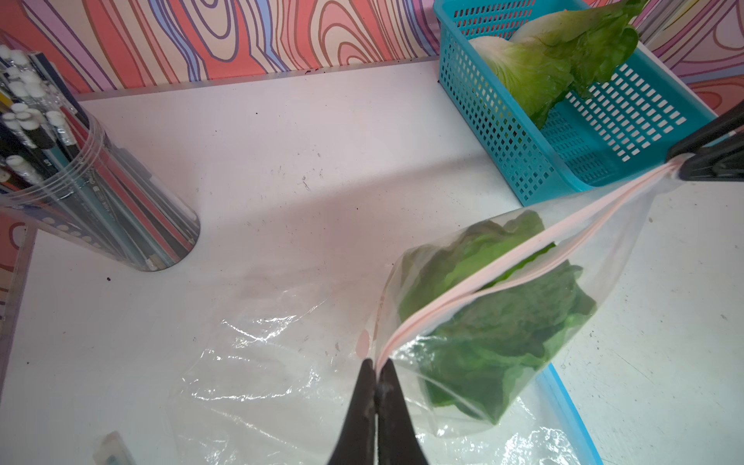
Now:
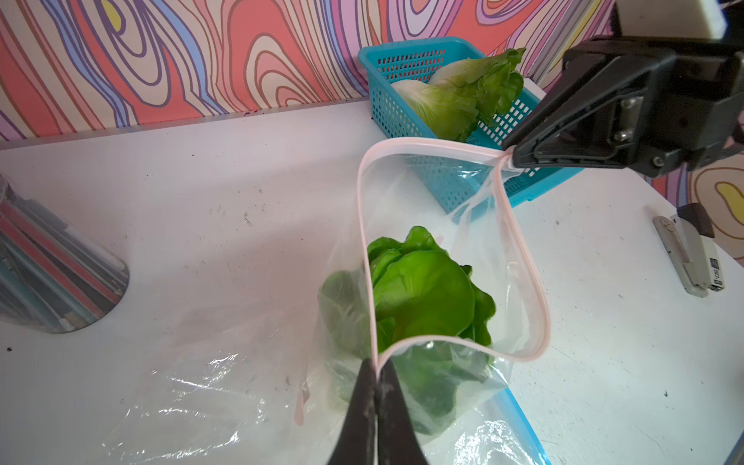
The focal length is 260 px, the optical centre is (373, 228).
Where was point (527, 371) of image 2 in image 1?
[592, 382]
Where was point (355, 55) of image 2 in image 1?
[428, 6]
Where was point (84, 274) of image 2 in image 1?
[165, 221]
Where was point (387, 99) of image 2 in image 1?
[461, 59]
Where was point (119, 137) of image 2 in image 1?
[191, 91]
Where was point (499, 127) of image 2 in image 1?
[592, 98]
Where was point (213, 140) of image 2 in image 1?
[275, 99]
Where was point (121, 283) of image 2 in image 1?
[193, 232]
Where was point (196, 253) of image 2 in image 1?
[257, 211]
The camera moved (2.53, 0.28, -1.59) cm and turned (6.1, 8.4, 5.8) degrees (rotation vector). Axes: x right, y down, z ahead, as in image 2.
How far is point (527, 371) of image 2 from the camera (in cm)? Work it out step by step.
In image 1: (592, 382)
Lens distortion: small, but non-square pixels can throw off triangulation
Estimated depth ≈ 32.0 cm
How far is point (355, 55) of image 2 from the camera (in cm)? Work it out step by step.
In image 1: (428, 6)
Lens distortion: small, but non-square pixels can throw off triangulation
Estimated depth ≈ 51.2 cm
